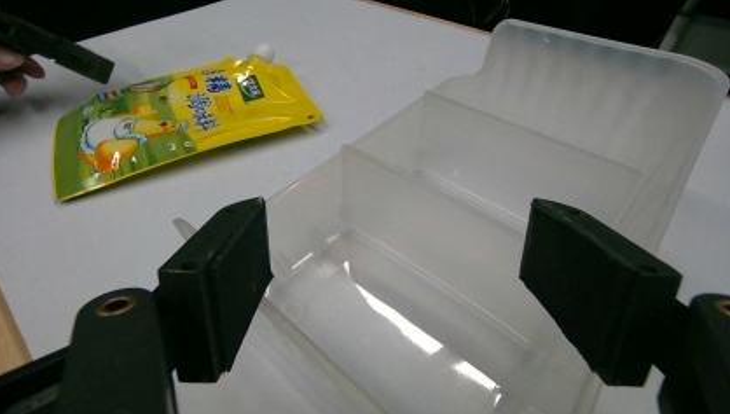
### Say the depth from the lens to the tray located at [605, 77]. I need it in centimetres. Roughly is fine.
Roughly 22 cm from the viewpoint.

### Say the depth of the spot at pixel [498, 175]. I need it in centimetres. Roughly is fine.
Roughly 23 cm from the viewpoint.

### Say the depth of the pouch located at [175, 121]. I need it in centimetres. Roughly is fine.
Roughly 30 cm from the viewpoint.

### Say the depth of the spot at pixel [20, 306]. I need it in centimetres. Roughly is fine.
Roughly 20 cm from the viewpoint.

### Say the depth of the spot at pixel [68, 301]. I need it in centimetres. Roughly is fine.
Roughly 21 cm from the viewpoint.

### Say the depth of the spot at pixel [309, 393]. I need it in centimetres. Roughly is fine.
Roughly 17 cm from the viewpoint.

